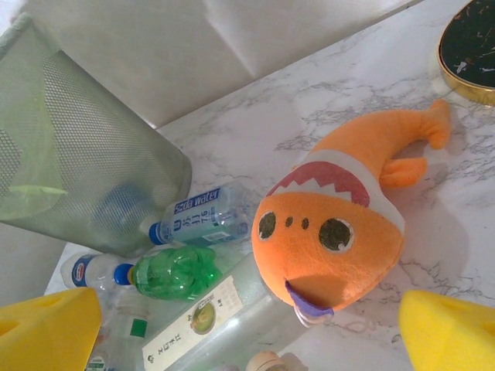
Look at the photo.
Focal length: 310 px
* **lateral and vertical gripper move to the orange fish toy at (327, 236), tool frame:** Right: 53 mm and down: 44 mm
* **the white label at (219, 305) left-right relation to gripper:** Left
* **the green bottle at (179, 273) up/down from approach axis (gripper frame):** Down: 148 mm
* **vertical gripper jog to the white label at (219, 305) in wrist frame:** Down: 135 mm
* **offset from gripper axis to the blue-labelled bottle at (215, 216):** Left: 38 mm and down: 97 mm
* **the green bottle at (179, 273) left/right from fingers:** Left: 75 mm
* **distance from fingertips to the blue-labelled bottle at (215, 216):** 245 mm
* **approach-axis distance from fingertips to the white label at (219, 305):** 131 mm
